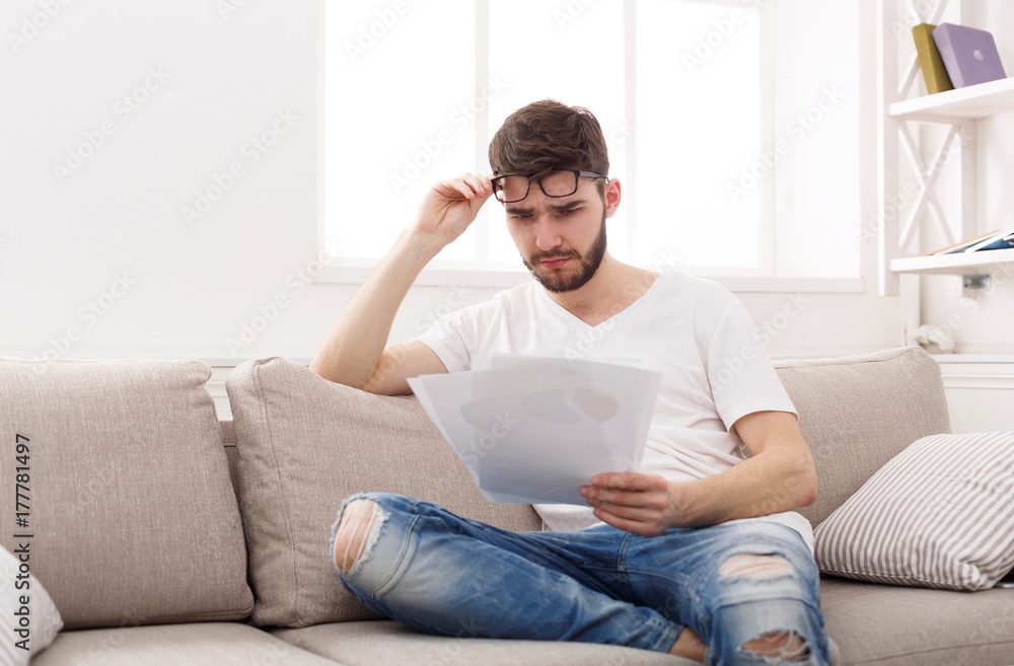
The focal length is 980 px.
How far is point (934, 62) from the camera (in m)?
2.846
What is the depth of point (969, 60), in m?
2.803
